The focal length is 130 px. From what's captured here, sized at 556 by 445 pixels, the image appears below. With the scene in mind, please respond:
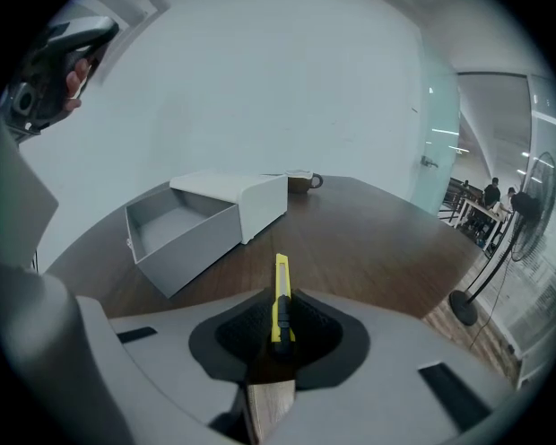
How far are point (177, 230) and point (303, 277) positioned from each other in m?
0.252

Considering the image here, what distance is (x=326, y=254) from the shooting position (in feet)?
0.666

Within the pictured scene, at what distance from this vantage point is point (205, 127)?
24.40 inches

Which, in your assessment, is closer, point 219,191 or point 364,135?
point 219,191

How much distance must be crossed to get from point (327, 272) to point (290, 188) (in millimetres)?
342

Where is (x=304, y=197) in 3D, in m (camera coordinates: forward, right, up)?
(0.425, 0.085, 0.079)

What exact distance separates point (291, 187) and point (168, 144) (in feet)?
2.614

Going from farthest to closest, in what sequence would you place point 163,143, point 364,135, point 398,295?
point 364,135
point 163,143
point 398,295

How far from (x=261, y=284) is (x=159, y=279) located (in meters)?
0.114

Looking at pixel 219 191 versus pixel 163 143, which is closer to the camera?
pixel 219 191

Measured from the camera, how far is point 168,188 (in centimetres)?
27.9

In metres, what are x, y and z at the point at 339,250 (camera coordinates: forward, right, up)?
(0.210, 0.101, -0.047)

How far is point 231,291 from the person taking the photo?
0.144 meters

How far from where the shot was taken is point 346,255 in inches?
7.91

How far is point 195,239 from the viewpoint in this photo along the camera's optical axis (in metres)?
0.140

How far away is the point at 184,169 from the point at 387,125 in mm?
1457

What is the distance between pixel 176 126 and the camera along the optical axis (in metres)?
0.579

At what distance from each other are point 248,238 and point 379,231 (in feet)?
0.911

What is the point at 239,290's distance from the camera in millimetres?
146

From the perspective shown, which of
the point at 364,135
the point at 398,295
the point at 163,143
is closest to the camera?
the point at 398,295

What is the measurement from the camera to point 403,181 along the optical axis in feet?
3.199

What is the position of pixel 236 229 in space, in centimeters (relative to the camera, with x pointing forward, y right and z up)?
(19.4, -6.1, -1.0)

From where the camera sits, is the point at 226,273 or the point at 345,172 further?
the point at 345,172
